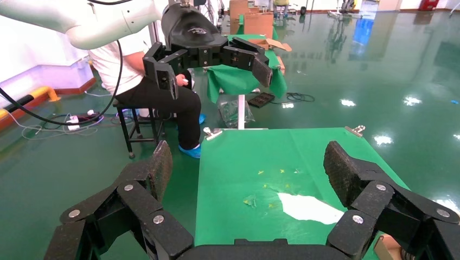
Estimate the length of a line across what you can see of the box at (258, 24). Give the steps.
True span ≈ 30.2 cm
Opposite edges: (244, 24), (272, 25)
Apparent span = sqrt((272 - 244)^2 + (25 - 24)^2) = 28 px
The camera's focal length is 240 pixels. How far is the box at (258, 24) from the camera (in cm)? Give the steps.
Depth = focal length * true span / apparent span = 240 * 30.2 / 28 = 258.9 cm
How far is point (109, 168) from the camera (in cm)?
164.9
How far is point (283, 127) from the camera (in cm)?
219.6
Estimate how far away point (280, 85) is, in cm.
179.3
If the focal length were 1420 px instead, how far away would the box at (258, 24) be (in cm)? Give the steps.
Depth = focal length * true span / apparent span = 1420 * 30.2 / 28 = 1531.6 cm
